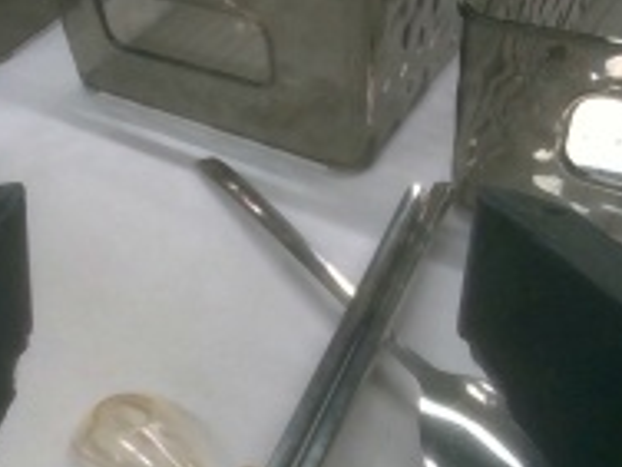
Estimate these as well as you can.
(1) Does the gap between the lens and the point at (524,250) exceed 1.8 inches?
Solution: yes
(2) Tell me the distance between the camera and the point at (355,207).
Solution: It's 10.4 inches away.
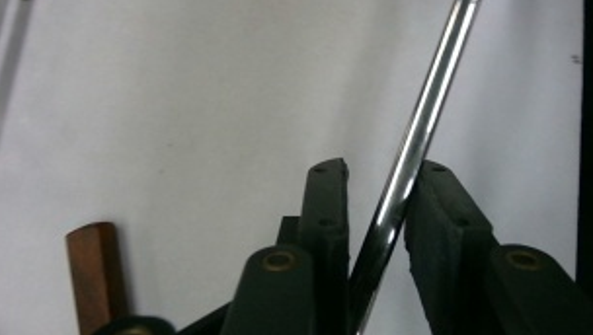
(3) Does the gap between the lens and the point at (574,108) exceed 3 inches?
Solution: yes
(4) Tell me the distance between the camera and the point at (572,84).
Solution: It's 5.1 inches away.
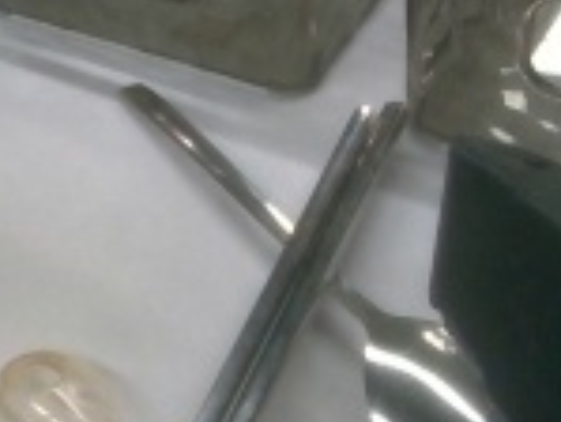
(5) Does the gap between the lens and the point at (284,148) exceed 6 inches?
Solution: yes
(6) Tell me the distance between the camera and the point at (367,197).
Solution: It's 9.0 inches away.
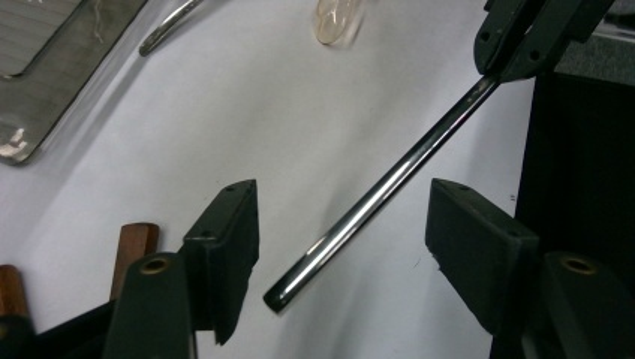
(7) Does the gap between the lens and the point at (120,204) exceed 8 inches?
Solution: no
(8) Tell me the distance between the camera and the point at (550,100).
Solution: It's 7.1 inches away.
